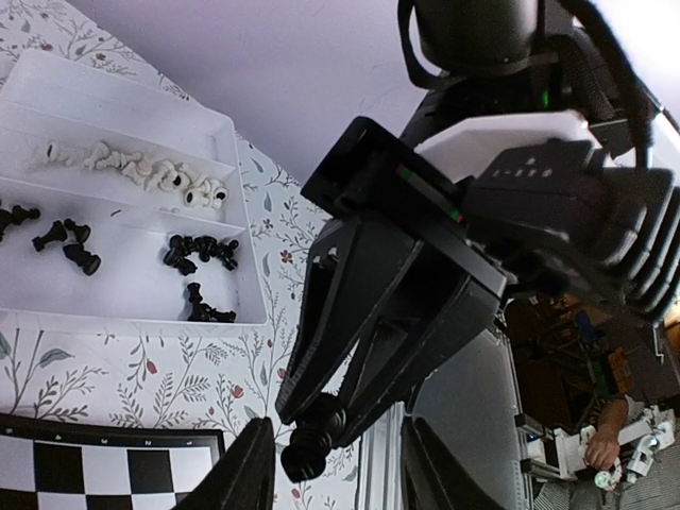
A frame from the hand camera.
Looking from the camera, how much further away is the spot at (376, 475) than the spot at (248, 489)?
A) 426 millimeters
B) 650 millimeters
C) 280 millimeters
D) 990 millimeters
C) 280 millimeters
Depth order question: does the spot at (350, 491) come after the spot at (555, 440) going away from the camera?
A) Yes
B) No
B) No
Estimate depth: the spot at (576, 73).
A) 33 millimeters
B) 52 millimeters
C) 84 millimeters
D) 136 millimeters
D) 136 millimeters
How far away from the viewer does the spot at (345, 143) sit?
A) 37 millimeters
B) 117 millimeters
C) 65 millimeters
B) 117 millimeters
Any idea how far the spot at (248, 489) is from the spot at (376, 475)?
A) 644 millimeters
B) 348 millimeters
B) 348 millimeters
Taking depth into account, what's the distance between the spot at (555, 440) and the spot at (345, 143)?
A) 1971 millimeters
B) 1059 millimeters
B) 1059 millimeters
